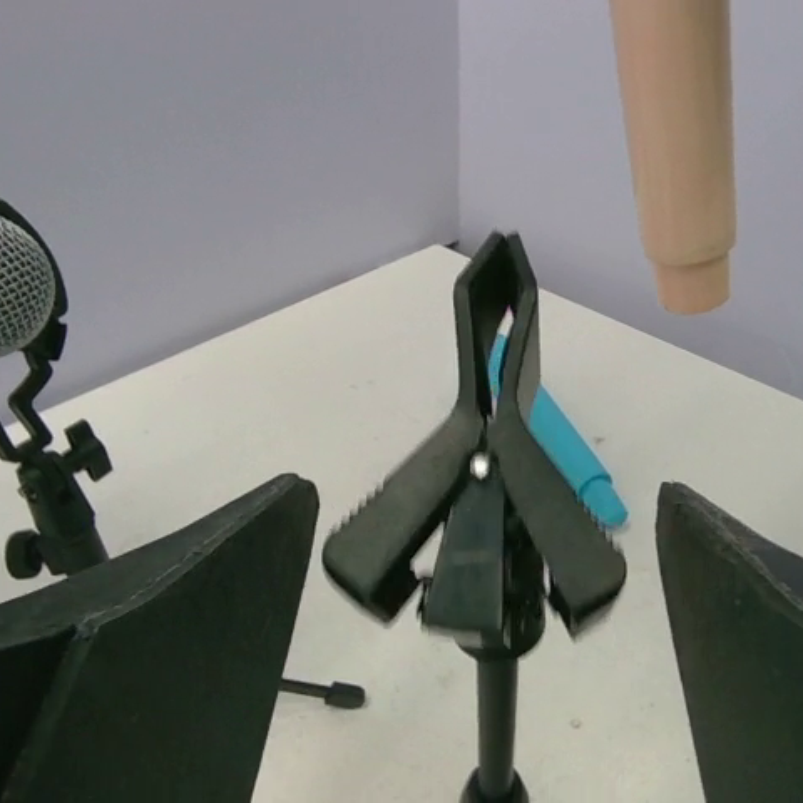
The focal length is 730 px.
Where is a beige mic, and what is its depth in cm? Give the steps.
Location: (690, 235)
Opposite edges: (631, 158), (732, 152)
Apparent size = sqrt((732 - 631)**2 + (158 - 152)**2) = 101 px
True size ~ 2.9 cm
Depth = focal length * true size / apparent size = 730 * 2.9 / 101 = 21.0 cm
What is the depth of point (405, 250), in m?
0.908
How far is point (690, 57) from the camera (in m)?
0.196
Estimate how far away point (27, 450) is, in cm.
29.2
